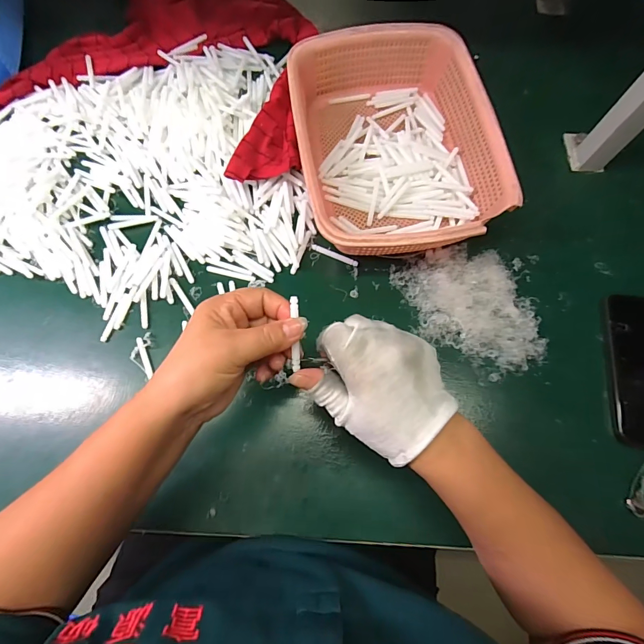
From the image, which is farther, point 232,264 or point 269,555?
point 232,264

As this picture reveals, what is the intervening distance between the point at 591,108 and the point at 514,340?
14.20 inches

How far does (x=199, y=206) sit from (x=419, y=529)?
0.425 metres

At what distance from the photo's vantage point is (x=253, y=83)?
0.521 meters

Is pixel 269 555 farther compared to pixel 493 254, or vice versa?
pixel 493 254

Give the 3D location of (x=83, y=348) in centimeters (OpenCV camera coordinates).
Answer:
(-26.6, 3.0, 41.1)

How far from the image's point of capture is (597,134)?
43.4 centimetres

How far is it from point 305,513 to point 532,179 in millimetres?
484

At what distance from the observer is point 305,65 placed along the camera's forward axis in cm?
44.9

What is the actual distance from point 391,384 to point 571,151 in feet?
1.417

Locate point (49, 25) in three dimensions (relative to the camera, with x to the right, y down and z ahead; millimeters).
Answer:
(-589, -641, 797)

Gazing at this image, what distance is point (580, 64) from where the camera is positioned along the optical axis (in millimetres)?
535

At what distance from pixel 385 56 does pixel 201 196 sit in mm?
296

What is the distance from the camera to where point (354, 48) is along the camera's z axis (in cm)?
46.1

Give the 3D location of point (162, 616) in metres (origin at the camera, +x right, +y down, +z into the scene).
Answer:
(-0.083, 0.154, 0.193)

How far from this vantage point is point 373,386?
0.271 metres

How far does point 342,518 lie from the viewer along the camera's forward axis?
1.150 ft

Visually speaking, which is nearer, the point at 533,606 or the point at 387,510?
the point at 533,606

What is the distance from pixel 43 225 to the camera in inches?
17.42

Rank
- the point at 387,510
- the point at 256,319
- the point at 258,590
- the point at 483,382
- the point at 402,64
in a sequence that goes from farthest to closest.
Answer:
1. the point at 402,64
2. the point at 483,382
3. the point at 387,510
4. the point at 256,319
5. the point at 258,590

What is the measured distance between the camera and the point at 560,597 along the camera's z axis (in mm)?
265

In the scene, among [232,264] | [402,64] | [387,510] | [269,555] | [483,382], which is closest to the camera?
[269,555]

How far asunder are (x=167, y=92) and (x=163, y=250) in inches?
9.28
